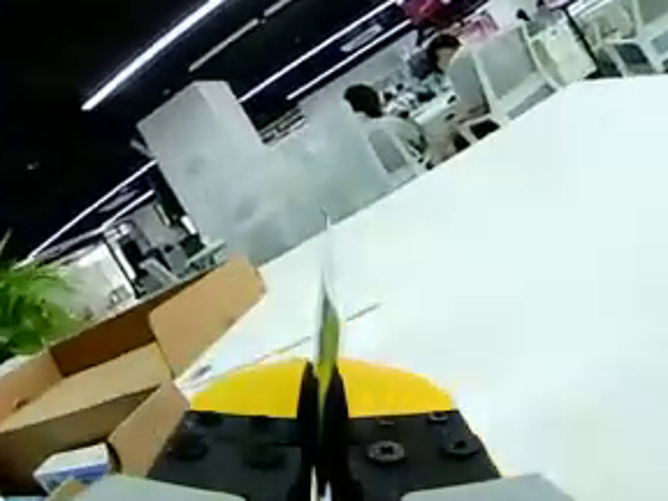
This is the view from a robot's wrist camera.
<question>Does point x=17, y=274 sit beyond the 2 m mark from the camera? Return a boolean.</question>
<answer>false</answer>
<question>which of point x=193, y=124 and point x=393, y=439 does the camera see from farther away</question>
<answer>point x=193, y=124</answer>
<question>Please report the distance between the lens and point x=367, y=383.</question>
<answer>about 0.099 m</answer>
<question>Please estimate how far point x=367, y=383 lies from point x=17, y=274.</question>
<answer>about 0.887 m</answer>
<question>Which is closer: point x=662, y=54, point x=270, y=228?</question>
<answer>point x=270, y=228</answer>
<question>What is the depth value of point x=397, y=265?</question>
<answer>about 0.572 m</answer>
